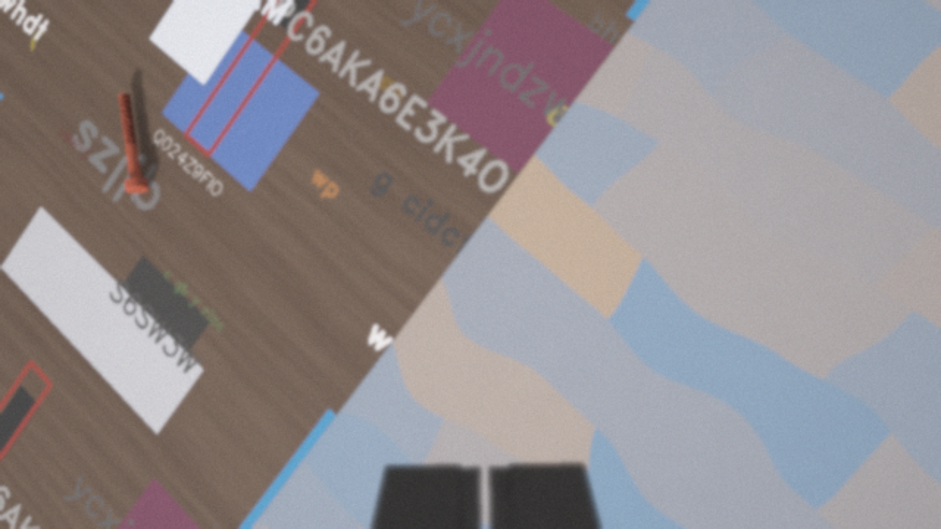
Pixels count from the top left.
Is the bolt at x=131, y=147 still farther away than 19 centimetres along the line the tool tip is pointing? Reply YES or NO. NO.
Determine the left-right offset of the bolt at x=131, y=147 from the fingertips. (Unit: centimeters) 9.0 centimetres left, approximately.
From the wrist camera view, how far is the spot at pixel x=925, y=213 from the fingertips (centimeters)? approx 11.0 centimetres
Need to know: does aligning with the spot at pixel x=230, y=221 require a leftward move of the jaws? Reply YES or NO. YES.
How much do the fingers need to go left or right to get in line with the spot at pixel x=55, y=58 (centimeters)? My estimate is 11.8 centimetres left.
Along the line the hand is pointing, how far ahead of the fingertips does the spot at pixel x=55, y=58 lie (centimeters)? The spot at pixel x=55, y=58: 15.2 centimetres.
